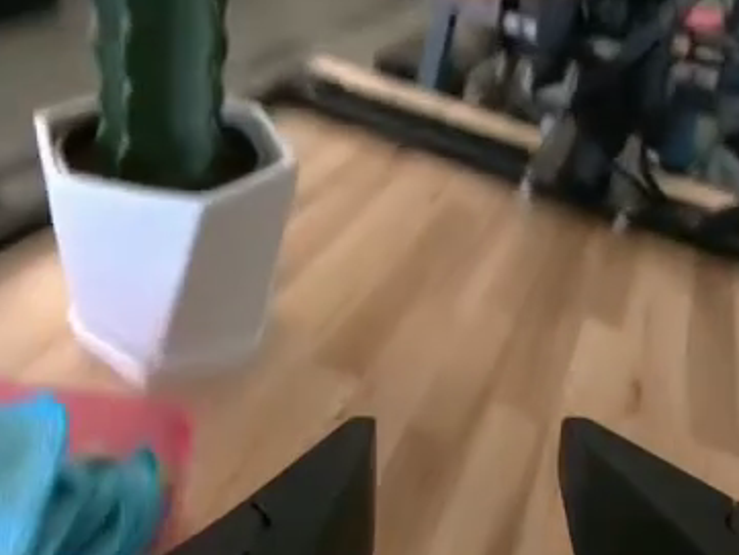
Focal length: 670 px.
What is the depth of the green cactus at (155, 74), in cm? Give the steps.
True span ≈ 6.0 cm
Edge pixels: (99, 74), (222, 74)
Span in the image = 222 - 99 = 123 px
Depth = focal length × true span / span in the image = 670 × 6.0 / 123 = 32.7 cm
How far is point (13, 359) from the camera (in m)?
0.41
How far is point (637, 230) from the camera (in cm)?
71.3
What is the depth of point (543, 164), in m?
0.72
